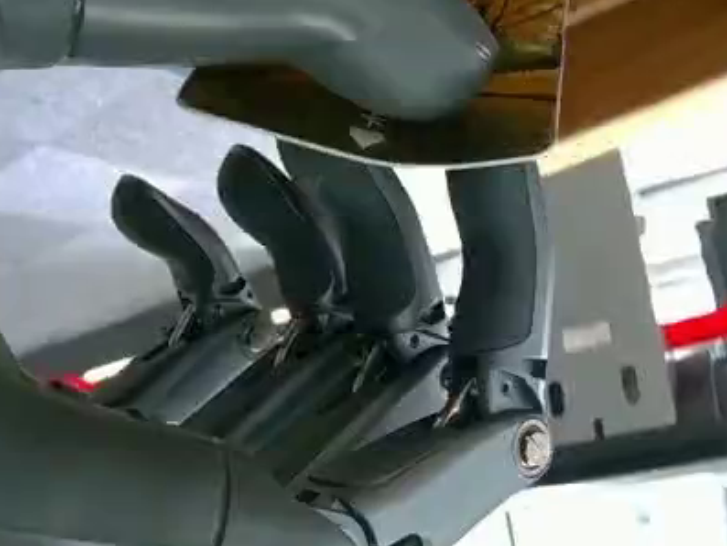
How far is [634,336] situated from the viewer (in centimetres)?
101.5

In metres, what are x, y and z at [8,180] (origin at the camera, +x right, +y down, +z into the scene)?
(-1.004, -0.264, 2.430)

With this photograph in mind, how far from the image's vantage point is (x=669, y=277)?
141.93 inches

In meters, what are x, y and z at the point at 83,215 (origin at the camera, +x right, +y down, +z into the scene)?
(-0.906, -0.189, 2.757)

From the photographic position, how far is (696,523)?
11.055 ft

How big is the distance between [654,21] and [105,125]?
83.68 inches

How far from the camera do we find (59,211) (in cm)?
268.6

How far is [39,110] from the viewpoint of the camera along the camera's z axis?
2.08 meters

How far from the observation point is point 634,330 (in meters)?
1.02

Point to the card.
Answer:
(524,33)

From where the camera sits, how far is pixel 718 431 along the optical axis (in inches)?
36.66

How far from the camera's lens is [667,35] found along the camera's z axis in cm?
21.2
